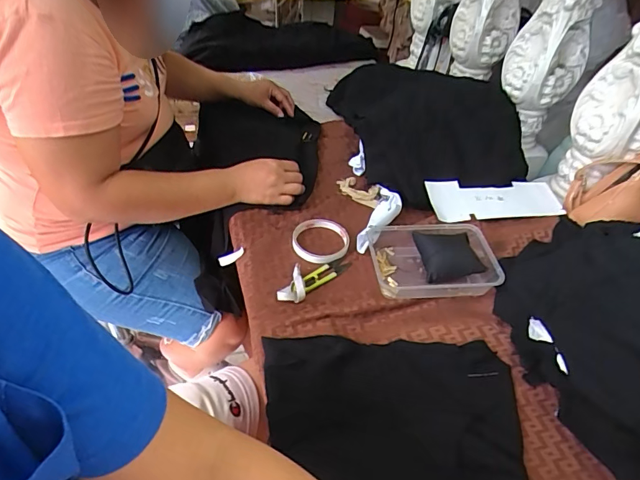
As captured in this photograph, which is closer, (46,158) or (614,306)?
(614,306)

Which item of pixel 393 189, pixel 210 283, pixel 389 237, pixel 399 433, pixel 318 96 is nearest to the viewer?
pixel 399 433

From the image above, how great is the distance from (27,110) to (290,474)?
50.5 centimetres

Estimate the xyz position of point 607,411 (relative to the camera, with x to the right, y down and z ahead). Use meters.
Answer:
(0.287, 0.171, 0.424)

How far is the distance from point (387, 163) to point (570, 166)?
32.7cm

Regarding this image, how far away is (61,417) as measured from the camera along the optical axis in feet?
0.732

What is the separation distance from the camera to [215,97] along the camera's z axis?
2.960 feet

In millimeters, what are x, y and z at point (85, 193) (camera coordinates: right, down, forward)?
(-311, -62, 564)

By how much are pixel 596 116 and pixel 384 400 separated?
0.587 meters

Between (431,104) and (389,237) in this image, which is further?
(431,104)

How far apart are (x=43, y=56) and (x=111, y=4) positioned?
0.617 feet

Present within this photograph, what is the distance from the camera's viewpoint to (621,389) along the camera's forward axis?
1.381 feet

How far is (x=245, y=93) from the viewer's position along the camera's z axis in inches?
35.05

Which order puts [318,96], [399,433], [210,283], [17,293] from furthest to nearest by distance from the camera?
[318,96] > [210,283] > [399,433] > [17,293]

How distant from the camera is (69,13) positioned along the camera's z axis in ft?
1.673

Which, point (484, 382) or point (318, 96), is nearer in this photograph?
point (484, 382)

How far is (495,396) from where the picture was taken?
19.81 inches

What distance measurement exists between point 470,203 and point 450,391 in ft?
1.083

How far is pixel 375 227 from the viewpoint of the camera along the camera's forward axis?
0.642 meters

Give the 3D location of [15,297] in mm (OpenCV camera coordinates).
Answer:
(-164, 31, 230)

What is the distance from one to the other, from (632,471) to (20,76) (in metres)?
0.777

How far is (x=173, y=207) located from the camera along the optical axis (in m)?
0.625

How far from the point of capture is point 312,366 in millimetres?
487
